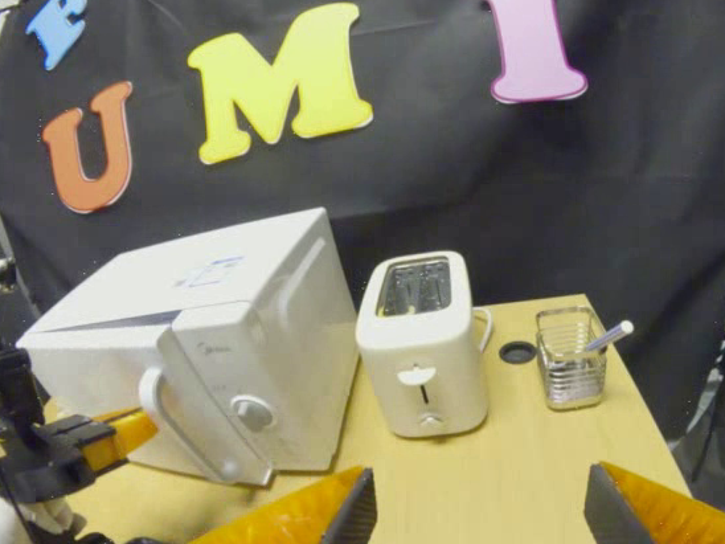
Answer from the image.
The range from the camera to pixel [721, 425] is 0.771 m.
The range from the camera to pixel [646, 74] is 0.565 m.
The range from the camera to pixel [573, 471] is 0.354 m.
The range from the camera to pixel [648, 299] is 0.737 m.
The range from the camera to pixel [584, 226] is 0.711 m.
The range from the camera to pixel [196, 324] is 0.357 m.
The distance between the camera and pixel [176, 290] comes out to 0.432 m.
The 3D distance between pixel [648, 299] and pixel [584, 226] comes to 0.246 m.
